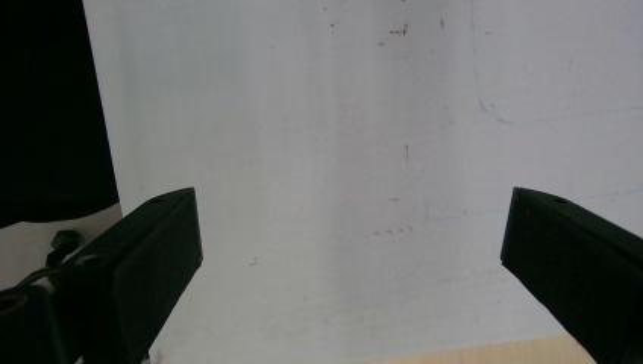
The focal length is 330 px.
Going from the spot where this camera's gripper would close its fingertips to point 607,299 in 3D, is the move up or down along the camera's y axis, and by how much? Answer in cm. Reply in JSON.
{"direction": "down", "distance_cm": 1.7}

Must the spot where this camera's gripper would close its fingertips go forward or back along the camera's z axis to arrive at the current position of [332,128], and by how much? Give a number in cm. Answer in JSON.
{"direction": "forward", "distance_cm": 15.6}

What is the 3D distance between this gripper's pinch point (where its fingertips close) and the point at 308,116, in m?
0.166

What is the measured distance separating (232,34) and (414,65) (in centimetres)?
14.6

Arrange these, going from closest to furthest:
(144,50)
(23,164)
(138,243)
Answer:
(138,243) → (144,50) → (23,164)

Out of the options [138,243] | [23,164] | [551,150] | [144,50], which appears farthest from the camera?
[23,164]

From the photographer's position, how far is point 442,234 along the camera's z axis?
0.923 ft

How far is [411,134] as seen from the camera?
27.1 cm

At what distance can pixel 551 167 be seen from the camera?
0.279 m

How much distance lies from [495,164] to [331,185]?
0.139 meters

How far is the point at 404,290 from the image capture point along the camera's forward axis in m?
0.286

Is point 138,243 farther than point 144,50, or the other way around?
point 144,50

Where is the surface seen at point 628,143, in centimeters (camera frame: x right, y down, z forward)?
(26.2, -3.2, 27.9)

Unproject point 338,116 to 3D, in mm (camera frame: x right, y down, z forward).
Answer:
(15, -53, 267)

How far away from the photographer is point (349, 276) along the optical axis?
28.2cm

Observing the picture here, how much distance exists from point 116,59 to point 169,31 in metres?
0.047

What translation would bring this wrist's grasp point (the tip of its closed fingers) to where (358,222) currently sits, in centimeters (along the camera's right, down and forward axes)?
(2.3, 2.8, 16.5)

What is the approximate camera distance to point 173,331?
0.281 m

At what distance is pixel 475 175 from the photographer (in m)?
0.277

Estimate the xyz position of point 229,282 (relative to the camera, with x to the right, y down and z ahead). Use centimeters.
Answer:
(-7.7, 8.6, 27.9)

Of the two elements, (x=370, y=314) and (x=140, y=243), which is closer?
(x=140, y=243)

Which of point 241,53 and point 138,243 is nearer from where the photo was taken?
point 138,243

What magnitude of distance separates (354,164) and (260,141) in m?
0.079

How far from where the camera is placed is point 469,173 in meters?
0.277

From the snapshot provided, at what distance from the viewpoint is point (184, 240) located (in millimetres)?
86

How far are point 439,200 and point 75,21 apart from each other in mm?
448

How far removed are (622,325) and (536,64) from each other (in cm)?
26.7
